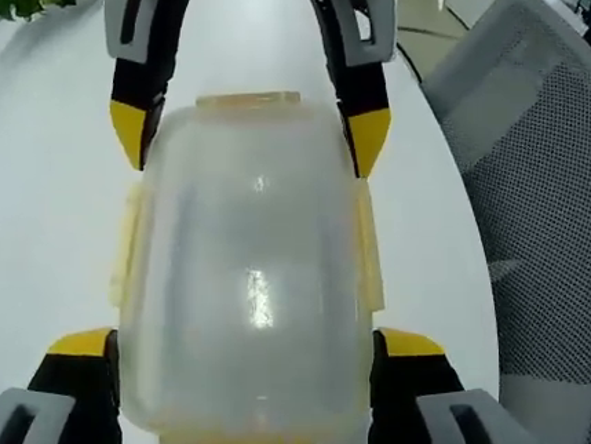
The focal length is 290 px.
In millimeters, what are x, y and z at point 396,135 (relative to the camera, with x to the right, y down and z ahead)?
(93, -75, 245)

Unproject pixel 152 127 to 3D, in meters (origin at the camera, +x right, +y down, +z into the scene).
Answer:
(-0.073, -0.048, 0.131)

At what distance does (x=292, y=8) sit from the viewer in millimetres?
334

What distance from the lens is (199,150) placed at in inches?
6.56

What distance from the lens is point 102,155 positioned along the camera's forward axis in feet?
0.727

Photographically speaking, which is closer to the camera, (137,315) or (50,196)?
(137,315)

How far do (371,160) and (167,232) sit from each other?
0.379 feet

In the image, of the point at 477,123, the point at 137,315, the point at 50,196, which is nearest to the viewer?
the point at 137,315

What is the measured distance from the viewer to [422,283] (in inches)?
7.63

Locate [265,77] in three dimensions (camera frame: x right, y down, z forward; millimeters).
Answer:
(-28, -144, 266)

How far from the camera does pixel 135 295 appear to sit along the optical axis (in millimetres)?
132

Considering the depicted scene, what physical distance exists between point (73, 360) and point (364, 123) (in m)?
0.150

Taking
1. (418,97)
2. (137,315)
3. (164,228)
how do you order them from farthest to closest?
(418,97), (164,228), (137,315)

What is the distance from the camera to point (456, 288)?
0.633ft

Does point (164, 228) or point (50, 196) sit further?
point (50, 196)

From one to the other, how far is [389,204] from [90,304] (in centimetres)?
23.8

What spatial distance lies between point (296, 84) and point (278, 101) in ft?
0.345

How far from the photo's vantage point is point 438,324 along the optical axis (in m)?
0.182

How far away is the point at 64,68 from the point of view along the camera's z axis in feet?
0.920

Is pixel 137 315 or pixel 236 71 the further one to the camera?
pixel 236 71

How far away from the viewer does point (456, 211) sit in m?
0.219

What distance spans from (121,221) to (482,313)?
0.955 ft

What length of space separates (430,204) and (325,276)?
12.4 centimetres
